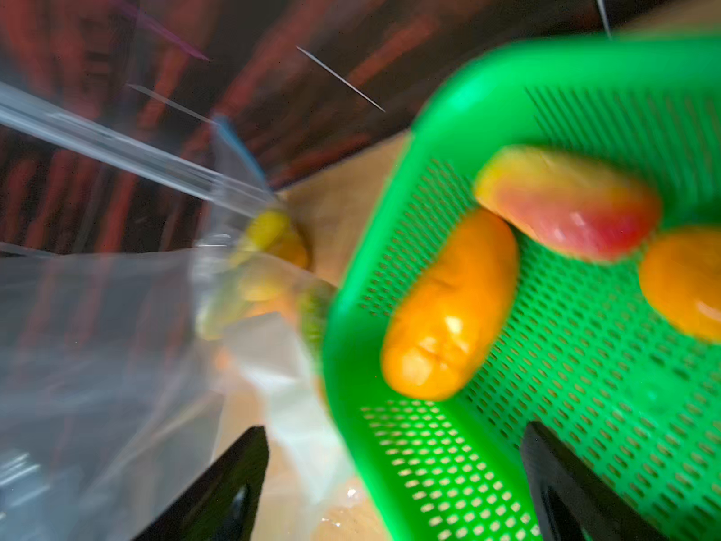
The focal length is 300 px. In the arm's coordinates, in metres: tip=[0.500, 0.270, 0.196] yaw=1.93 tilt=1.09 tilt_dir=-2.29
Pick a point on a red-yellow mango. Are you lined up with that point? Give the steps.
Red-yellow mango: at (567, 201)
Going straight down, the gripper lands at: (550, 432)
Offset right in the image: about 0.051 m
Offset up in the image: about 0.118 m
Image right, in the arm's axes = (cos(yaw), sin(yaw)) = (cos(1.93), sin(1.93)) = (-0.352, 0.936)
Image up, in the arm's axes = (-sin(yaw), cos(yaw)) = (-0.936, -0.352)
Move = offset right * image right + offset up * image up = 0.051 * (-0.352, 0.936) + 0.118 * (-0.936, -0.352) = (-0.128, 0.006) m
New position = tip + move = (0.500, 0.270) + (-0.128, 0.006) = (0.372, 0.276) m
Length of the move = sqrt((-0.128)^2 + 0.006^2) = 0.128 m
Lined up (within 0.02 m)? 0.128 >= 0.02, so no
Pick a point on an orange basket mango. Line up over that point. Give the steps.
Orange basket mango: at (449, 309)
Going straight down, the gripper lands at: (550, 432)
Offset right in the image: about -0.033 m
Offset up in the image: about 0.072 m
Image right, in the arm's axes = (cos(yaw), sin(yaw)) = (cos(1.93), sin(1.93)) = (-0.352, 0.936)
Image up, in the arm's axes = (-sin(yaw), cos(yaw)) = (-0.936, -0.352)
Move = offset right * image right + offset up * image up = -0.033 * (-0.352, 0.936) + 0.072 * (-0.936, -0.352) = (-0.056, -0.056) m
New position = tip + move = (0.500, 0.270) + (-0.056, -0.056) = (0.444, 0.214) m
Length of the move = sqrt((-0.056)^2 + (-0.056)^2) = 0.079 m
Already lined up (within 0.02 m)? 0.079 >= 0.02, so no
